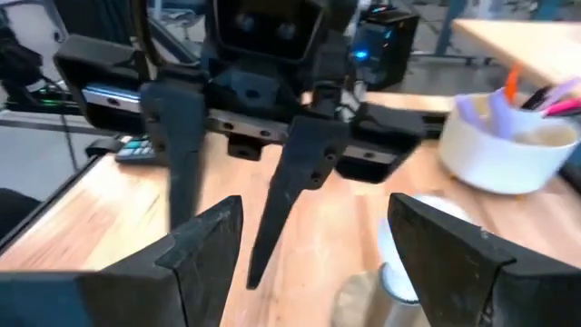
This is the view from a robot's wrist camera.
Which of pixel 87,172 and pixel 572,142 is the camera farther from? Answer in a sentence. Pixel 87,172, it's more distant.
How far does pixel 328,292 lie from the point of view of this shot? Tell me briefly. Maybe 12.1 inches.
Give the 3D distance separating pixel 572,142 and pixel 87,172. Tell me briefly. About 26.9 inches apart.
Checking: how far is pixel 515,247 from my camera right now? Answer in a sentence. It's roughly 2.6 inches from the lens.
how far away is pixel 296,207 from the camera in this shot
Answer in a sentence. Pixel 296,207 sits about 16.0 inches away.
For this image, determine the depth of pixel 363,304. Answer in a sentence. It's 11.6 inches away.
